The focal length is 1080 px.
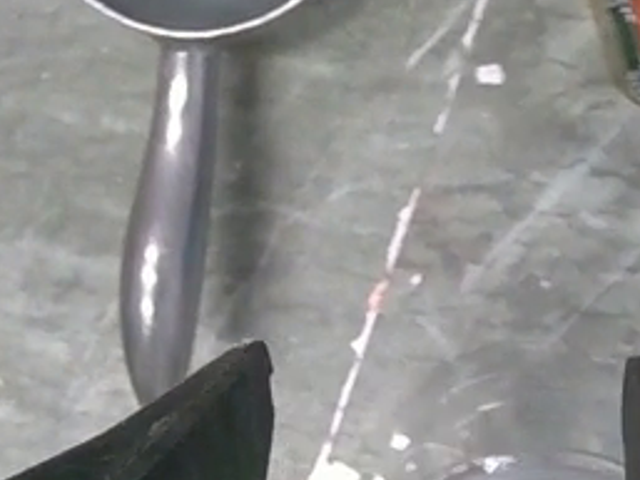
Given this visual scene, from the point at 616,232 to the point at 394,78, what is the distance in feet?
0.247

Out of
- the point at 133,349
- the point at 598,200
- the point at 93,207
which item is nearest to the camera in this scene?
the point at 133,349

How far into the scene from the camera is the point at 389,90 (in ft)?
0.979

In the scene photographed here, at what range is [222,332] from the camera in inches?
12.46

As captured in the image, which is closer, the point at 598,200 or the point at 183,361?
the point at 183,361

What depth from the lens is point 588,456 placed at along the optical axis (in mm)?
307

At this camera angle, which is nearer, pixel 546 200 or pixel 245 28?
pixel 245 28

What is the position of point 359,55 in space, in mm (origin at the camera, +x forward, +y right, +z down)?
(298, 12, -50)

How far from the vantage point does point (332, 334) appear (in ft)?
1.023

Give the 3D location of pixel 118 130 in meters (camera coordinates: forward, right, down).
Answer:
(0.312, -0.055, -0.030)

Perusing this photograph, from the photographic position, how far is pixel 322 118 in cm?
30.3

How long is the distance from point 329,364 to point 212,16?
0.102 metres

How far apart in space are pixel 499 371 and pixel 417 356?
0.024m

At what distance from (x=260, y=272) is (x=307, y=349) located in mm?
26

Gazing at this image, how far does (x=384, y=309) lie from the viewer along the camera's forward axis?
309 mm

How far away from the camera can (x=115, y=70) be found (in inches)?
12.17

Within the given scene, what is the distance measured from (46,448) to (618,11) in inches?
8.12

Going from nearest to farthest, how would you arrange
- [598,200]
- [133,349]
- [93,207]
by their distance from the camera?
[133,349], [598,200], [93,207]

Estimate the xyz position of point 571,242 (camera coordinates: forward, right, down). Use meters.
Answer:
(0.298, 0.071, 0.001)

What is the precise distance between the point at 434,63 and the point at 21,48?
0.373ft

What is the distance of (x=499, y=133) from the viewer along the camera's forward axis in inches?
11.65

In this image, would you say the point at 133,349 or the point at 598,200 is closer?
the point at 133,349

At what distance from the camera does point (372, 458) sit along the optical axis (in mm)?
316
